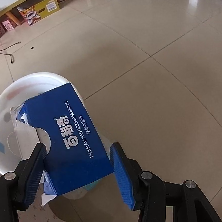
real distance the blue box at x=75, y=138 to point x=134, y=103 - 46.1 cm
depth at the blue box at x=75, y=138 - 11.0 cm
point x=178, y=148 vs point x=63, y=114 farther - point x=178, y=148
